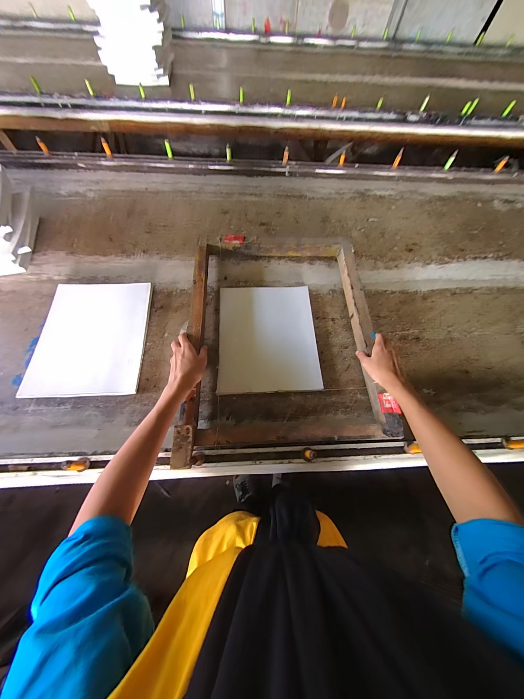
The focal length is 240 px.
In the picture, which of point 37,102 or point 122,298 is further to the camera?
point 37,102

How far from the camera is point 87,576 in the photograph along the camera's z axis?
217mm

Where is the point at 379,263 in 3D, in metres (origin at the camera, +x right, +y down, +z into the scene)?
(0.331, -0.241, 0.668)

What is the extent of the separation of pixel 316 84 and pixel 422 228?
1018 millimetres

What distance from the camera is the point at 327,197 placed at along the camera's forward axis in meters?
0.780

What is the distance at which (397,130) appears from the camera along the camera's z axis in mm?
1021

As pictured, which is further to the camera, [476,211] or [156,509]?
[156,509]

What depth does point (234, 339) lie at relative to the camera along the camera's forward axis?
1.765 feet

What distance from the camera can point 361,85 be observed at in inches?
45.33

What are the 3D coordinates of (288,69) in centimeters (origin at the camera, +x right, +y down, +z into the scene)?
(13.7, -146.4, 124.3)

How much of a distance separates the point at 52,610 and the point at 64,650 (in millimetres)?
55

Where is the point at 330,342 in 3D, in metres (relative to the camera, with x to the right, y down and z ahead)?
(0.161, -0.015, 0.557)

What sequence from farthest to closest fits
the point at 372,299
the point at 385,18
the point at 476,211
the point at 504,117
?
the point at 385,18, the point at 504,117, the point at 476,211, the point at 372,299

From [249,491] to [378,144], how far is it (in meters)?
1.682

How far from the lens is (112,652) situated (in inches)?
6.68

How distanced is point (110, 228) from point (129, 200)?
4.83 inches

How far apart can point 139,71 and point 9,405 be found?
4.500ft

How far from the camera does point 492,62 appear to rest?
52.07 inches

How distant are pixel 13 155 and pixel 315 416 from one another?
1.188m

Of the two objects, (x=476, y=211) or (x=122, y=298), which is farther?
(x=476, y=211)

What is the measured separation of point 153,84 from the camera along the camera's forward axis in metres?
1.016

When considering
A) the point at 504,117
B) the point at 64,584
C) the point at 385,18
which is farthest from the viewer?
the point at 385,18

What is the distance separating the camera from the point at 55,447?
0.445 meters
